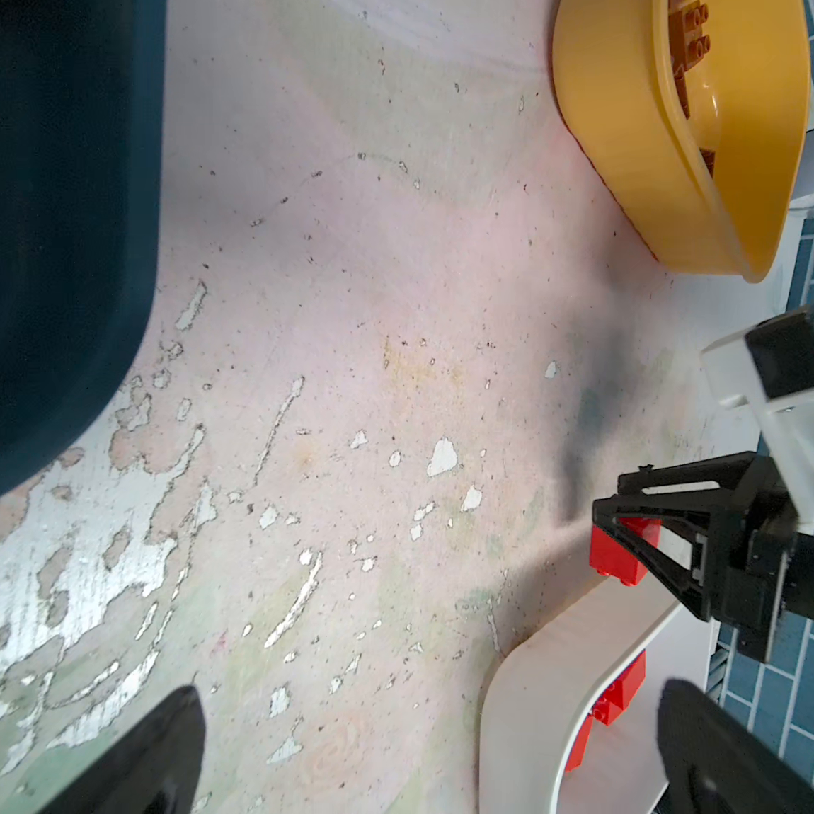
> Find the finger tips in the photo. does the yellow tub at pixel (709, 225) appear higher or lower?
higher
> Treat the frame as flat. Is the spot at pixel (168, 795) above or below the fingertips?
below
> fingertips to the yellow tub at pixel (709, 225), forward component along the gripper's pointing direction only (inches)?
9.5 inches
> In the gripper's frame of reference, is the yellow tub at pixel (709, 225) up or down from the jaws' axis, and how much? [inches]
up 2.2 inches
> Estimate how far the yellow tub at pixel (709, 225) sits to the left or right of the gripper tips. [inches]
right 6.6 inches
